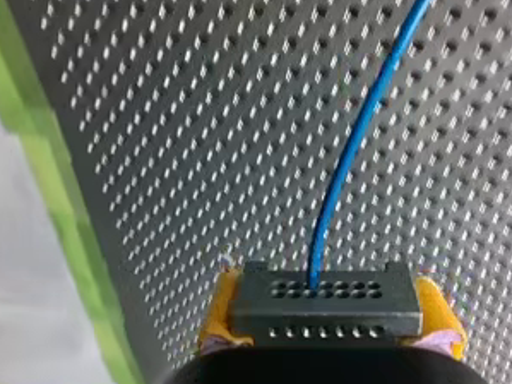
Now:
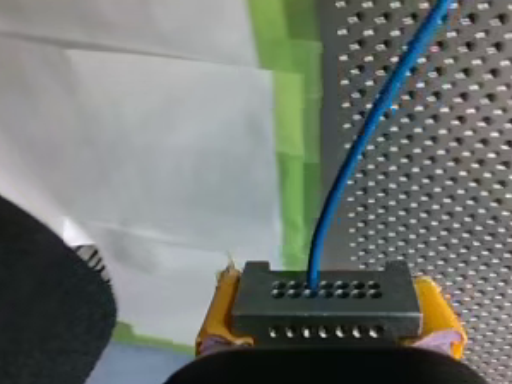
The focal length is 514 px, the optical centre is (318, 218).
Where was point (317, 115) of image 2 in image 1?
[74, 178]
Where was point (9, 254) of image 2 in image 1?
out of view
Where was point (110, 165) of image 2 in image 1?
out of view
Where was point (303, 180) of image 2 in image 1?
[81, 239]
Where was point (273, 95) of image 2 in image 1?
[27, 158]
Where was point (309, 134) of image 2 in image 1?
[72, 196]
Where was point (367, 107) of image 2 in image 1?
[117, 171]
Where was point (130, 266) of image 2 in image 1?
out of view
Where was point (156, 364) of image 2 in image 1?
out of view
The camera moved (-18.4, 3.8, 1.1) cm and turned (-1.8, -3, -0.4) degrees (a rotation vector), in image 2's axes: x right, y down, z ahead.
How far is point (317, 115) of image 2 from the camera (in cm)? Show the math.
Match in image 1: (74, 178)
Lens distortion: small
Without the rotation = (74, 178) rotated by (1.8, 3, 0.4) degrees = (106, 161)
Disparity in x = 106 − 317 = -211 px
Pixels from centre = 106 − 318 = -212 px
Depth = (focal length × move right − pixels from centre × move ahead) ÷ disparity = (514 × (-18.4) − (-212) × 1.1) ÷ (-211) = (-9457.6 − (-233.2)) ÷ (-211) = -9224.4 ÷ (-211) = 43.7 cm
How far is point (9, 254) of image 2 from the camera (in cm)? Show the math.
Match in image 1: out of view, so can't triangulate
Depth ≈ 60.4 cm
